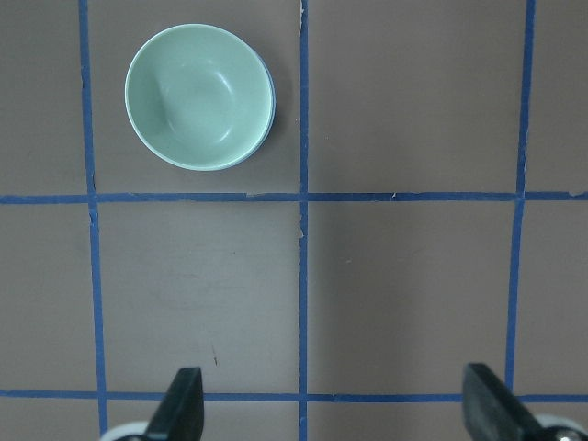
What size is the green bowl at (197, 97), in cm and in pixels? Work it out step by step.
Real span ≈ 14.3 cm
Edges: (125, 97), (275, 97)
Span in pixels = 275 - 125 = 150 px
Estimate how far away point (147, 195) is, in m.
0.49
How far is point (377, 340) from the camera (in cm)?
49.7
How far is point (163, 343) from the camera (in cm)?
50.5
